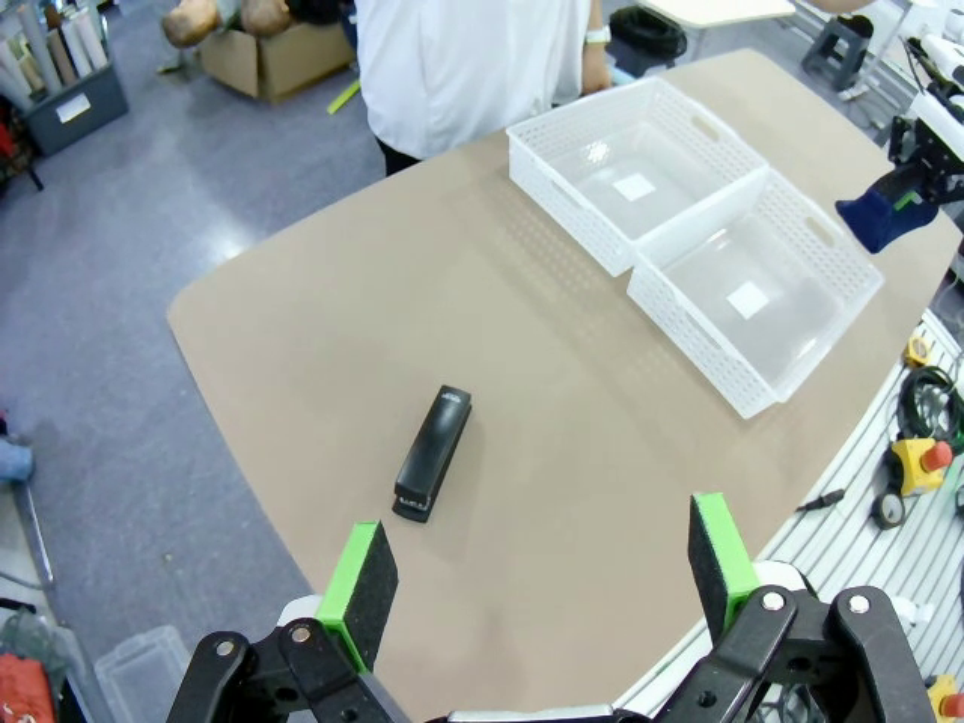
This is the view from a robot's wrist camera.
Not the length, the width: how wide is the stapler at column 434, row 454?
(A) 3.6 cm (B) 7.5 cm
(A)
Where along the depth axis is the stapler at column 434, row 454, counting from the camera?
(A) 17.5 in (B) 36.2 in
(A)
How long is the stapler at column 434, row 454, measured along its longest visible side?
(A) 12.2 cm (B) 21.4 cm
(A)
